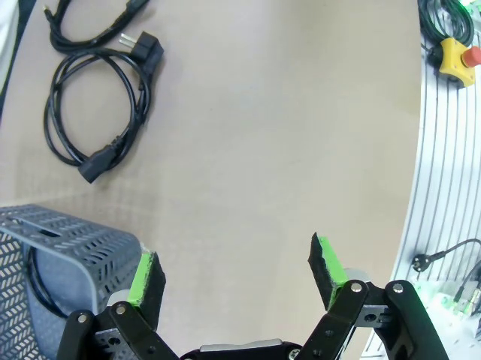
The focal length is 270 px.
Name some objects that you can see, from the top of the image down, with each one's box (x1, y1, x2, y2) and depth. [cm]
1. black power cable: [44, 0, 149, 53]; 27.9 cm
2. black power cable: [44, 32, 163, 183]; 26.0 cm
3. gray plastic basket: [0, 205, 141, 360]; 18.2 cm
4. black power cable: [412, 238, 481, 302]; 41.0 cm
5. black power cable: [26, 247, 68, 319]; 31.1 cm

